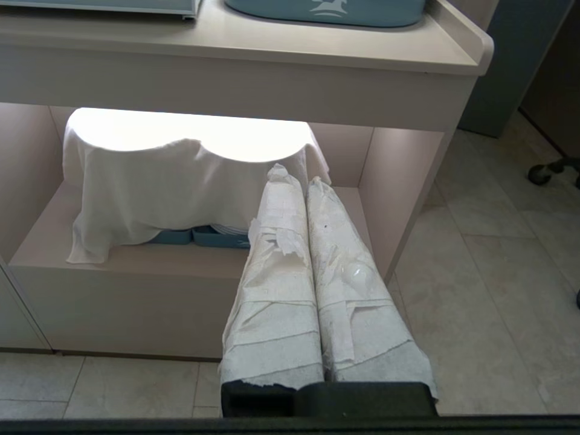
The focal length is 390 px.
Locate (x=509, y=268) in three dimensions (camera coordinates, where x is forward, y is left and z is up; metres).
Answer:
(1.524, -0.831, -0.194)

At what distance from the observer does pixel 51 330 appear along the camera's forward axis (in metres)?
1.001

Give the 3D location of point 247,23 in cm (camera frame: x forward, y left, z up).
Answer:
(58.9, 6.5, 29.3)

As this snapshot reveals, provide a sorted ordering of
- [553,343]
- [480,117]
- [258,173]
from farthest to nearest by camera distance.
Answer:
[480,117]
[553,343]
[258,173]

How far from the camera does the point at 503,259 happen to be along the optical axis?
1549 mm

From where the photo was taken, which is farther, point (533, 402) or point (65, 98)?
point (533, 402)

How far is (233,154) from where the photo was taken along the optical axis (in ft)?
2.520

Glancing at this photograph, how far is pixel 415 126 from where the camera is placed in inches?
24.24

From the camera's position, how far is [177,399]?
3.471ft

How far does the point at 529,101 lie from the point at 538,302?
1.471 m

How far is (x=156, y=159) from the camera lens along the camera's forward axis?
773mm

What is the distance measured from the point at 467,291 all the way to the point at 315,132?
2.714ft

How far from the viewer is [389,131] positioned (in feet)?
2.942

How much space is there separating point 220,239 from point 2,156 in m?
0.489

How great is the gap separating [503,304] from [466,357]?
28.4cm

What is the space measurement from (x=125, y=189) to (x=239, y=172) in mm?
243

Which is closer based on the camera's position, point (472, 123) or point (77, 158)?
point (77, 158)

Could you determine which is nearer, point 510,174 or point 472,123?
point 510,174

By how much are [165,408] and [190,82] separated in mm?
883

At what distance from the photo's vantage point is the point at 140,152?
29.94 inches

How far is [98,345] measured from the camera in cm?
105.1

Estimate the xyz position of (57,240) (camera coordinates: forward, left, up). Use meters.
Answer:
(0.883, 0.544, -0.054)

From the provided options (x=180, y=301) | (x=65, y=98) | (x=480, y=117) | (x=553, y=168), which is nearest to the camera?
(x=65, y=98)
